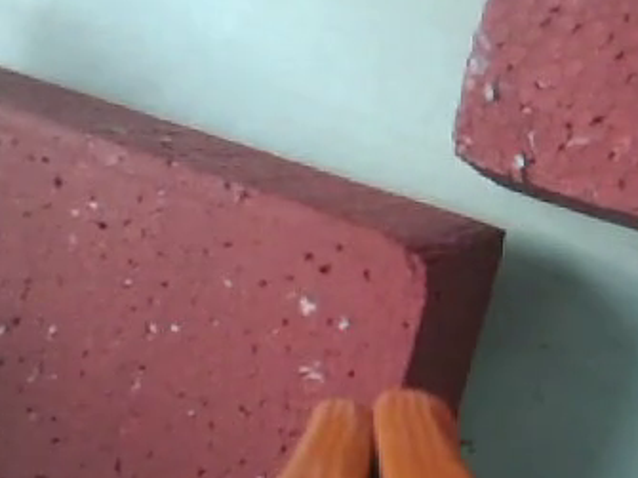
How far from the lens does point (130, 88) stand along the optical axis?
253 millimetres

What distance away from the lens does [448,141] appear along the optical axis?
219mm

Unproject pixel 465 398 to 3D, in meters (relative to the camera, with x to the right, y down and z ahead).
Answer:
(0.034, 0.037, 0.215)

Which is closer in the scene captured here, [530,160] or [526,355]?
[530,160]

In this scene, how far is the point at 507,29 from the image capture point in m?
0.165

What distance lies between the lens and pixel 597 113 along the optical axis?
15.9 centimetres

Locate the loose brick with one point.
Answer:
(61, 391)

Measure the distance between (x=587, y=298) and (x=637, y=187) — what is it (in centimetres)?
5.5

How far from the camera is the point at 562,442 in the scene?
0.207 m

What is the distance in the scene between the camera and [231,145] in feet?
0.743

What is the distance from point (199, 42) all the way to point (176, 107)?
0.70 inches

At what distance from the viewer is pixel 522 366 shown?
0.692ft

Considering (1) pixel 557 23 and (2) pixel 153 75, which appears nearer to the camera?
(1) pixel 557 23

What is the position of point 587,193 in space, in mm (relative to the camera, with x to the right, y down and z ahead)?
(46, -8, 159)

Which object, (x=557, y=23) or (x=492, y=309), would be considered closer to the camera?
(x=557, y=23)

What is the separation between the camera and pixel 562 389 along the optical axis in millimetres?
207

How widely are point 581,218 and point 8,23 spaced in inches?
6.58

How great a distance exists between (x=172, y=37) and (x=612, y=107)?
0.131 m
